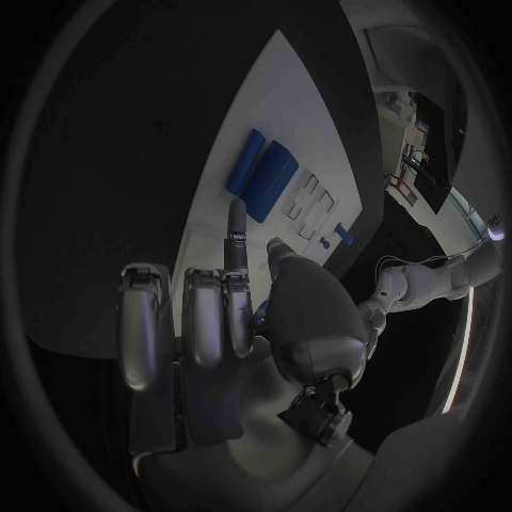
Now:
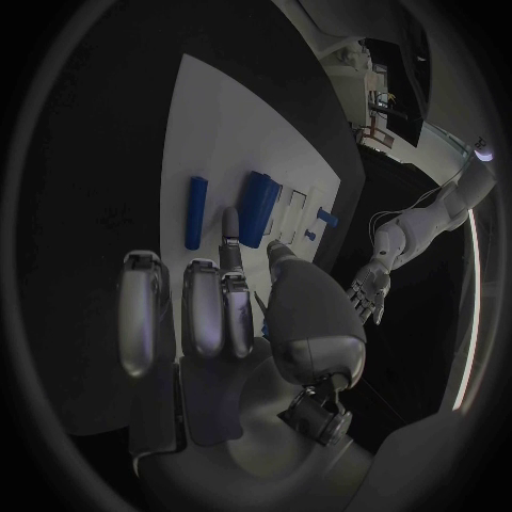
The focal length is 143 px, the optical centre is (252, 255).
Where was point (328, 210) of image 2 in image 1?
[345, 228]
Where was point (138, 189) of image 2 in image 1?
[202, 112]
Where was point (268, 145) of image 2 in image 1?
[316, 141]
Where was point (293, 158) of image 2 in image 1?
[332, 164]
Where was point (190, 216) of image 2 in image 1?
[241, 160]
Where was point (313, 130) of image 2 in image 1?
[353, 149]
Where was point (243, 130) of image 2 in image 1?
[302, 117]
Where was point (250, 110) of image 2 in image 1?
[311, 103]
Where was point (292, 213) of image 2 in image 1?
[318, 212]
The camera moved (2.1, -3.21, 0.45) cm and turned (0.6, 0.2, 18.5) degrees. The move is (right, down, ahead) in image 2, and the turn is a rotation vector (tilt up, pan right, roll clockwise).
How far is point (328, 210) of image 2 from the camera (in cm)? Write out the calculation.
Same point in image 1: (345, 228)
Lens distortion: too large to triangulate
Depth by eye ≈ 32.5 cm
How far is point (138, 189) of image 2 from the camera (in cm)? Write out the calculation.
Same point in image 1: (202, 112)
Lens distortion: too large to triangulate
Depth by eye ≈ 8.4 cm
